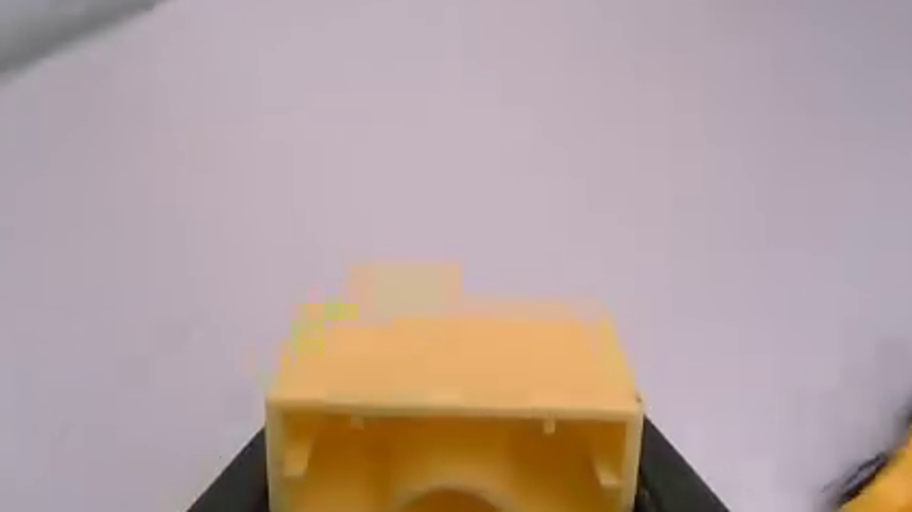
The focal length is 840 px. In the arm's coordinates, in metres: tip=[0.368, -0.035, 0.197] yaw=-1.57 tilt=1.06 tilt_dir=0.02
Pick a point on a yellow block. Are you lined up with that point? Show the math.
Yellow block: pixel (454, 375)
Going straight down, the gripper lands at: (450, 461)
Error right in the image: about 0.001 m
Error up in the image: about 0.000 m
Image right, in the arm's axes = (cos(yaw), sin(yaw)) = (cos(-1.57), sin(-1.57)) = (0.001, -1.000)
Image up, in the arm's axes = (-sin(yaw), cos(yaw)) = (1.000, 0.001)
Move = error right * image right + error up * image up = 0.001 * (0.001, -1.000) + 0.000 * (1.000, 0.001) = (0.000, -0.001) m
New position = tip + move = (0.368, -0.035) + (0.000, -0.001) = (0.368, -0.036) m
Distance to move = sqrt(0.000^2 + (-0.001)^2) = 0.001 m
Lined up (within 0.02 m)? 0.001 < 0.02, so yes
